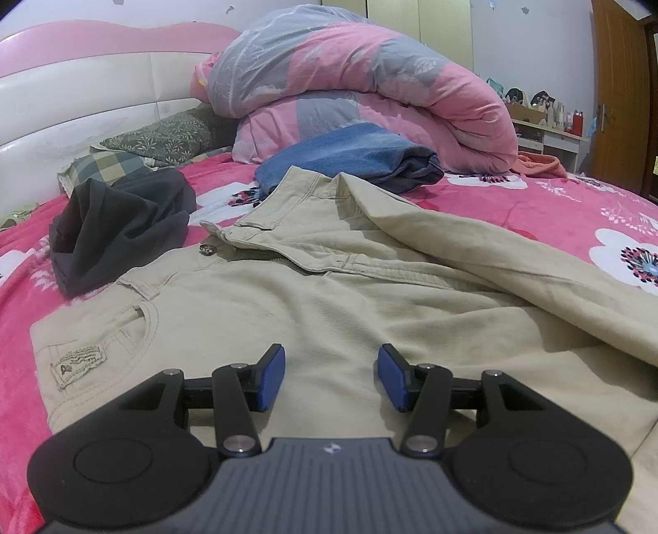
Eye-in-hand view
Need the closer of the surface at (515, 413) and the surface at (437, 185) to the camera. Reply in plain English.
the surface at (515, 413)
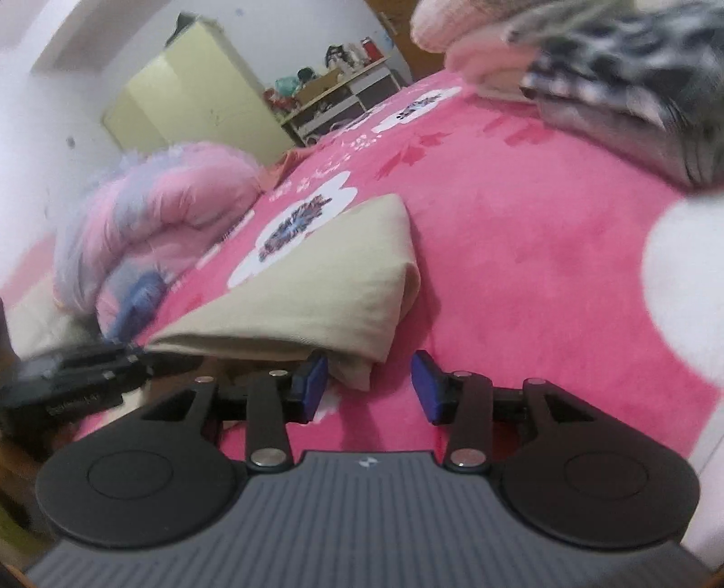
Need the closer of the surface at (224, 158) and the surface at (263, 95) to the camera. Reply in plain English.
the surface at (224, 158)
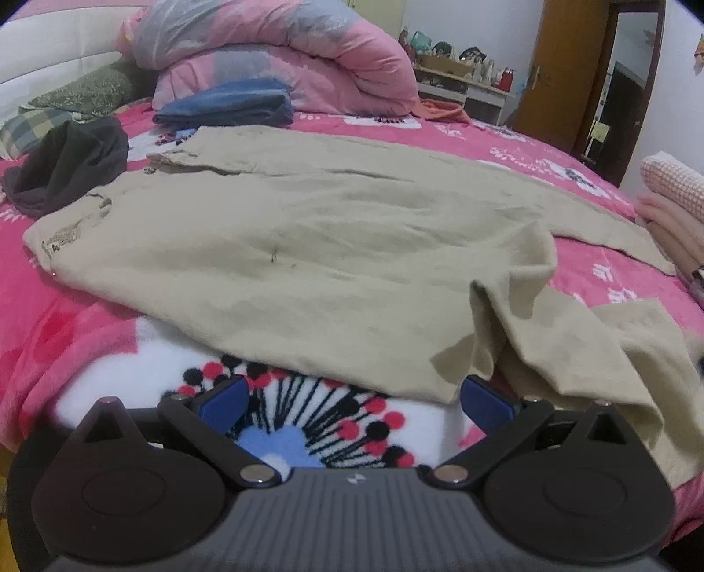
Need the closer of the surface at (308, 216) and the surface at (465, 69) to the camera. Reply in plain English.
the surface at (308, 216)
